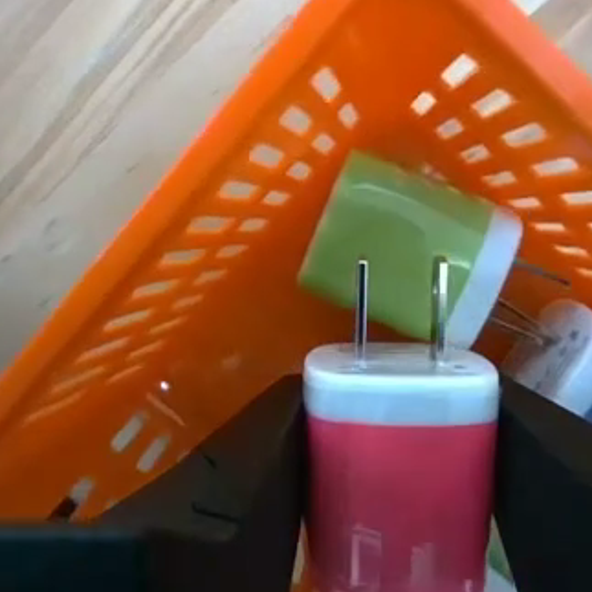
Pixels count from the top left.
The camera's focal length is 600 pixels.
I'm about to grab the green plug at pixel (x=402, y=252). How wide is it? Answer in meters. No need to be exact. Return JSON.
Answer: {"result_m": 0.03}
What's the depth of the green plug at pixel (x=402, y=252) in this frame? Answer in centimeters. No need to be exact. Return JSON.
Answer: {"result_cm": 11}
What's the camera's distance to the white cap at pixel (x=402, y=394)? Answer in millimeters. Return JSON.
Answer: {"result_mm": 80}
